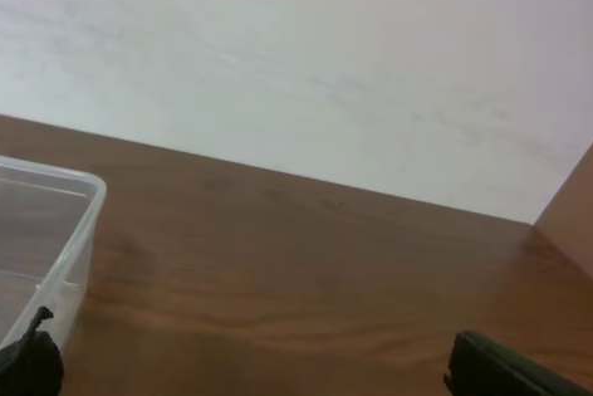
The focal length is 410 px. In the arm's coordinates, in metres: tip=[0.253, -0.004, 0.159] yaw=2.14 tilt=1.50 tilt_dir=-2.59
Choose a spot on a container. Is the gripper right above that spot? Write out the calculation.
Container: pixel (1, 209)
Where the gripper would land: below the picture
Error right in the picture ≈ -0.168 m
Error up in the picture ≈ 0.197 m
Picture right, in the arm's axes = (cos(yaw), sin(yaw)) = (cos(2.14), sin(2.14)) = (-0.539, 0.842)
Picture up, in the arm's axes = (-sin(yaw), cos(yaw)) = (-0.842, -0.539)
Move = error right × picture right + error up × picture up = -0.168 × (-0.539, 0.842) + 0.197 × (-0.842, -0.539) = (-0.075, -0.248) m
Goal = tip + move = (0.253, -0.004) + (-0.075, -0.248) = (0.178, -0.252) m
Distance to move = √((-0.075)² + (-0.248)²) = 0.259 m
Lined up (within 0.02 m)? 0.259 ≥ 0.02, so no
